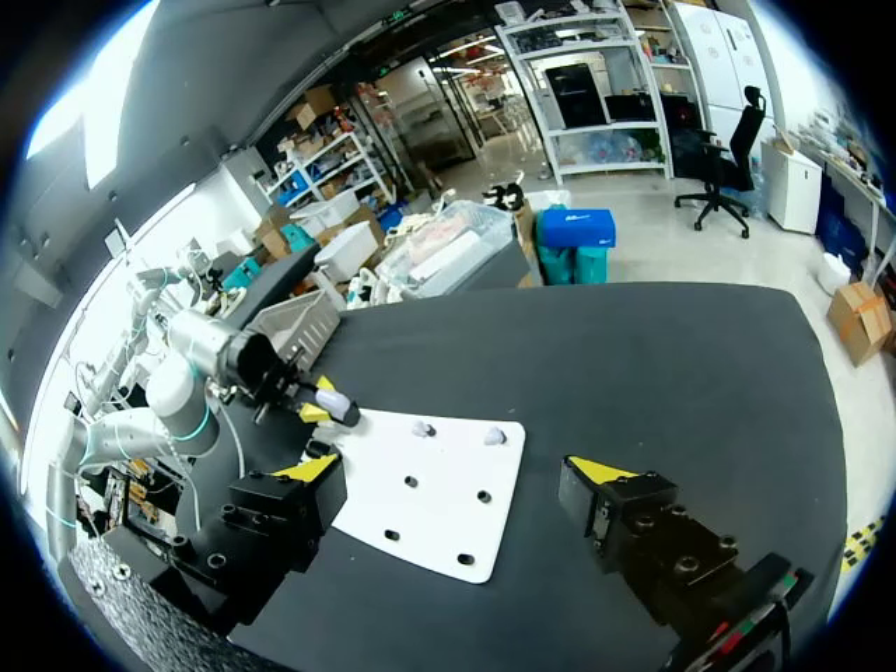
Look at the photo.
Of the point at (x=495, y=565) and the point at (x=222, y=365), the point at (x=495, y=565) is lower.
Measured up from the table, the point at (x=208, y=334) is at 20.4 cm.
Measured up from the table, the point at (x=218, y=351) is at 18.1 cm.
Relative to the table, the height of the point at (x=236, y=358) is 16.6 cm.
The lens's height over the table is 26.5 cm.
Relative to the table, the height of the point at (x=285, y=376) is 8.9 cm.
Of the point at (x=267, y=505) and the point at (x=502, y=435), the point at (x=502, y=435) is lower.
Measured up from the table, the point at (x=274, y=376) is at 10.0 cm.
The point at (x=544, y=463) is 0.0 cm above the table.
